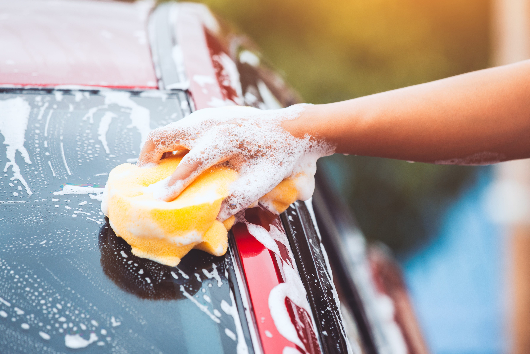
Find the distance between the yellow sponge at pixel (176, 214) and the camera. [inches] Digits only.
18.0
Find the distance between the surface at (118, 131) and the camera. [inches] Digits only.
22.2
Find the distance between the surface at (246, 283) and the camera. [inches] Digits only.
18.2
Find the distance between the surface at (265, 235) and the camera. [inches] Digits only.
19.8
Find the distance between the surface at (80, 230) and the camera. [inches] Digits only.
18.7
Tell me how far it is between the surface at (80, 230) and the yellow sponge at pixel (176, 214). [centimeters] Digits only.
9.3
